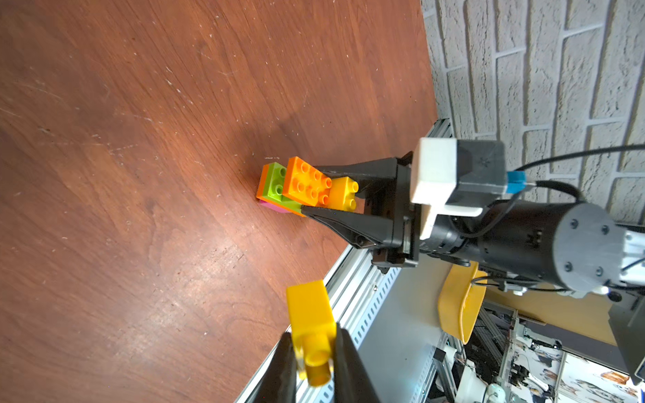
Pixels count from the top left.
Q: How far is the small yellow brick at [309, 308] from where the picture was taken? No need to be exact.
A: 8 cm
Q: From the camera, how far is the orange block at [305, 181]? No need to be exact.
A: 20 cm
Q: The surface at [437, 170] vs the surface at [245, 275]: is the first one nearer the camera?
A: Yes
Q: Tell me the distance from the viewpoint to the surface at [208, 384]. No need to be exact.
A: 23 cm
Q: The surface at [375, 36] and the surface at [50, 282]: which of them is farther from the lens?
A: The surface at [375, 36]
